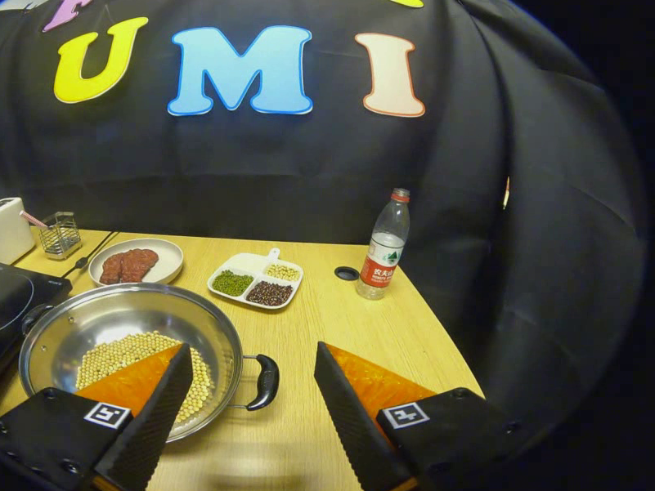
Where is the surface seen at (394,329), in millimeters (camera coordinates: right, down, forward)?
(123, 161, 426)

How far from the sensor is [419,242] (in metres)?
0.76

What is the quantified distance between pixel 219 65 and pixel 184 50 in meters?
0.12

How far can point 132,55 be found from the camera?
0.37 meters

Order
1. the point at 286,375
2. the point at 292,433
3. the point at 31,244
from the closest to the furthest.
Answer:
the point at 292,433, the point at 286,375, the point at 31,244

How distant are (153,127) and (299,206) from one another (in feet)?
1.52

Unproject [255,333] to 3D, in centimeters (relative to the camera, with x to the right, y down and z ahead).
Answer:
(-10.4, 15.6, 37.3)

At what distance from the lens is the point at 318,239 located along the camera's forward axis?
28.86 inches

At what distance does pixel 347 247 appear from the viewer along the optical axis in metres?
0.72

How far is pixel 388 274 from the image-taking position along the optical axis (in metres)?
0.48

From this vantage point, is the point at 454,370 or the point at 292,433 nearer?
the point at 292,433

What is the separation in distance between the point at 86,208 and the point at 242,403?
784 mm

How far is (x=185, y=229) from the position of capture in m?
0.65

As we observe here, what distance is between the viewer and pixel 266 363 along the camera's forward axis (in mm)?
246

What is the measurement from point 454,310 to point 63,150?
1.39 meters

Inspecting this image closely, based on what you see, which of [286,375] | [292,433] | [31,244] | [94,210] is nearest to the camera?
[292,433]

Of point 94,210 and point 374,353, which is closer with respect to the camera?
point 374,353

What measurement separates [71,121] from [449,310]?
1.38m

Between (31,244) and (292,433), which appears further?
(31,244)

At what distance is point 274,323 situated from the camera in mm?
404

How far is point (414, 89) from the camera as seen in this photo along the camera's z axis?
577 mm

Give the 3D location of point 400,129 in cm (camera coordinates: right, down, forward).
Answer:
(21.5, -34.2, 62.8)

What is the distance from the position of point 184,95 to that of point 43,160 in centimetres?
54.4
